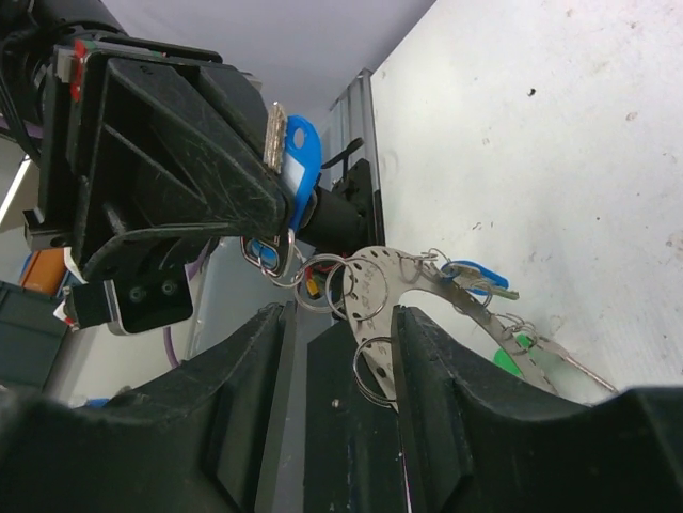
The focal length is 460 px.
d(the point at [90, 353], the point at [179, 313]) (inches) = 87.2
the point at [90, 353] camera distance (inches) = 84.9
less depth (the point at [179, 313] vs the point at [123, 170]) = point at [123, 170]
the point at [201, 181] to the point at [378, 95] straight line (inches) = 20.4
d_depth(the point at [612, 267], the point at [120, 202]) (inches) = 3.2
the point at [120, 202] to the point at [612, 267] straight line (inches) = 10.3
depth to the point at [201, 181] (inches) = 6.1
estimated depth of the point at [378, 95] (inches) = 24.7
